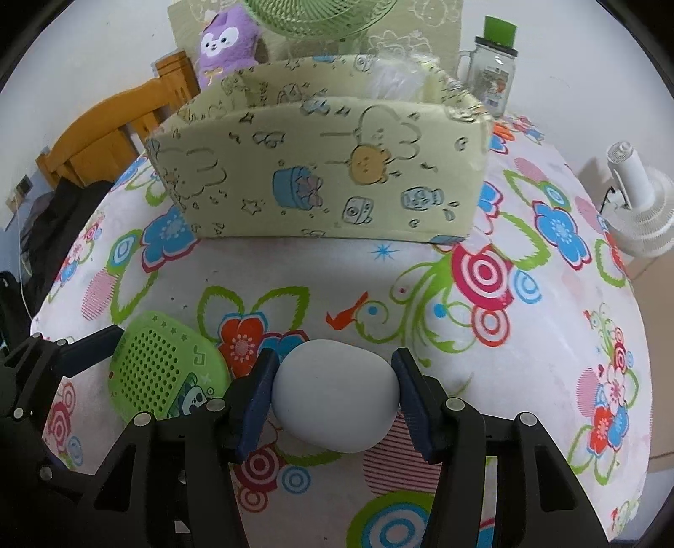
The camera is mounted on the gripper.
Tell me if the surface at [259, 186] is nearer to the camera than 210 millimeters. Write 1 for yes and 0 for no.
1
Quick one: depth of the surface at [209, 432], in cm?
6.1 centimeters
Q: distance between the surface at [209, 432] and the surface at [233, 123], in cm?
12.9 centimeters
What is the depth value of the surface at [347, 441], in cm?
9.1 centimeters
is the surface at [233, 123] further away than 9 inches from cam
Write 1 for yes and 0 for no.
0
